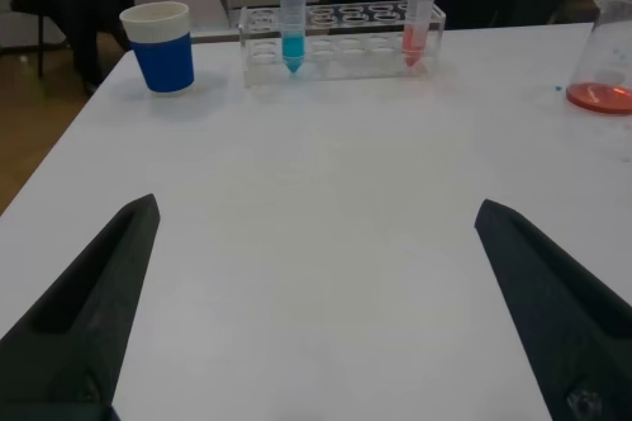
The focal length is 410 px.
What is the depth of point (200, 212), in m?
0.341
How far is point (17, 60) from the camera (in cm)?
266.4
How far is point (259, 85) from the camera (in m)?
0.516
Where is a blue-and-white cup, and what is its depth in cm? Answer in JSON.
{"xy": [166, 62], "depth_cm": 47.1}
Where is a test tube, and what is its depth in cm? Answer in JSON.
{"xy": [290, 37], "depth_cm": 48.1}
